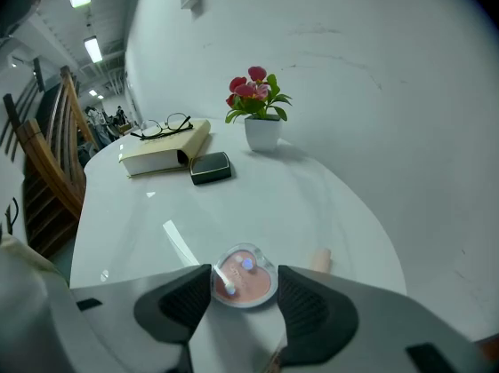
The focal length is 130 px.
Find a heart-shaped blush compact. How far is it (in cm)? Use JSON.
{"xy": [244, 282], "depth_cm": 10.3}
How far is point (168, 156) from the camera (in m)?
0.23
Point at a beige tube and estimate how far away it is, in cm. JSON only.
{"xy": [320, 260], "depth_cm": 11.1}
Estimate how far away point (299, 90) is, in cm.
25.5
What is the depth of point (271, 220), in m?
0.16
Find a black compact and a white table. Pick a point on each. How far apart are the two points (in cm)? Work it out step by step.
Black compact: at (211, 167), depth ≈ 21.0 cm
White table: at (313, 191), depth ≈ 18.8 cm
Offset in the image plane ≈ 16.2 cm
Depth offset = 21.0 - 18.8 = 2.2 cm
Distance = √(offset in the image plane² + depth offset²) = √(16.2² + 2.2²) = 16.3 cm
